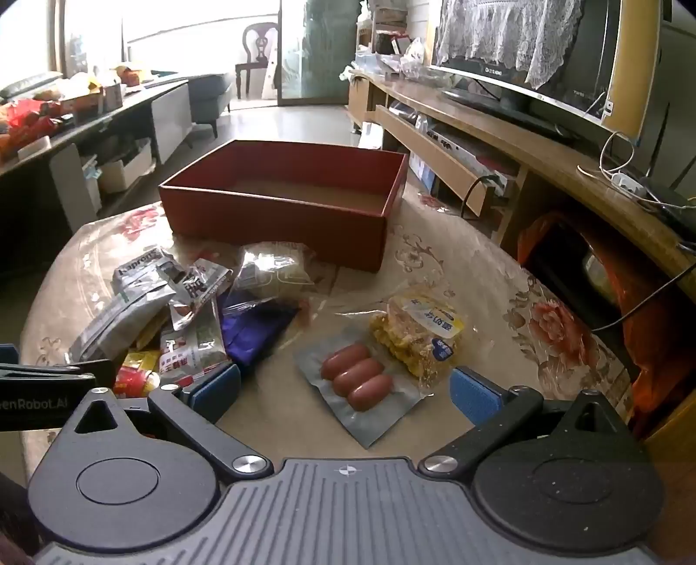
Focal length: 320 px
What's the depth of the sausage pack @ (357, 384) in this frame? Tell me briefly.
Its depth is about 23.2 centimeters.
Please report the distance between the lens and the red box @ (282, 204). Tell me briefly.
About 30.9 centimeters.
please estimate depth for point (275, 548)
Tell me briefly.
It's about 3.5 centimeters away.
The sausage pack @ (357, 384) from point (434, 412), distance? Tell me briefly.
Estimated: 6.4 centimeters.
depth from camera for point (262, 393)
Tell me briefly.
Maybe 23.5 centimeters.
How far is point (527, 60) from me, looking through this camera? Tell me briefly.
Close to 50.9 centimeters.
